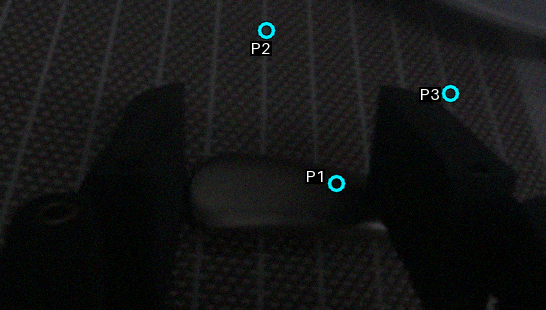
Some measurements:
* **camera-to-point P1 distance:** 12 centimetres.
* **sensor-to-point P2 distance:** 14 centimetres.
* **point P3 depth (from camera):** 15 centimetres.
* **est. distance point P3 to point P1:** 5 centimetres.
